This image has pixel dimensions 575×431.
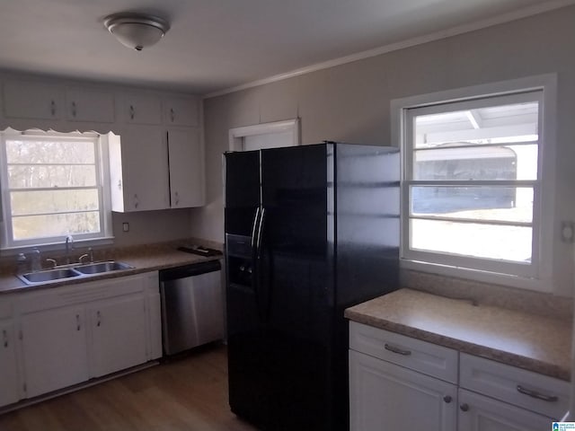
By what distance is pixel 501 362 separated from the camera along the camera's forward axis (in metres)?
1.73

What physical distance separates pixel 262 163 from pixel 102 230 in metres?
2.20

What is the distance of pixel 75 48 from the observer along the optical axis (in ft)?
8.48

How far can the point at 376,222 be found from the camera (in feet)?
8.21

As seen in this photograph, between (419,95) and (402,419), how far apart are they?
1797 mm

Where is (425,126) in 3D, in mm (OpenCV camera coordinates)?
(854, -554, 2666)

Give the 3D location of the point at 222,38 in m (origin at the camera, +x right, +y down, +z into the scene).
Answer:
(-0.37, -1.01, 2.45)

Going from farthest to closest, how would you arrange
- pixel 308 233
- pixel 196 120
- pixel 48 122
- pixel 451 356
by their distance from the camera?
pixel 196 120 > pixel 48 122 > pixel 308 233 > pixel 451 356

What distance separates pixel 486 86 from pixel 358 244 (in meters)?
1.09

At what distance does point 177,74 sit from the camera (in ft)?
10.9

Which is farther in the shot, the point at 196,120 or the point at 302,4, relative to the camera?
the point at 196,120

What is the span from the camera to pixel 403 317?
216cm

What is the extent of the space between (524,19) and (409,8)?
60 centimetres

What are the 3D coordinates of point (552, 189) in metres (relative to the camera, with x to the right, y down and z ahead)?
(1.31, -0.13, 2.12)

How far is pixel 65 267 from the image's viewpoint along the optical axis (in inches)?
142

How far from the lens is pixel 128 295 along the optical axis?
346 centimetres

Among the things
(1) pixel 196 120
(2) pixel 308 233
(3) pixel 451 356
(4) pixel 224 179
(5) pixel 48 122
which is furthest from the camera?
(1) pixel 196 120

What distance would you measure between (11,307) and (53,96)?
1.63 metres

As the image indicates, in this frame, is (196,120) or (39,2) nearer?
(39,2)

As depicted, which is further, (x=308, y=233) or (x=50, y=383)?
(x=50, y=383)

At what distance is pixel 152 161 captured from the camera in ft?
13.1

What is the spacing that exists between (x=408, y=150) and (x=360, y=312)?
111 centimetres

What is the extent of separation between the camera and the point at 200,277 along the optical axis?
12.5 ft
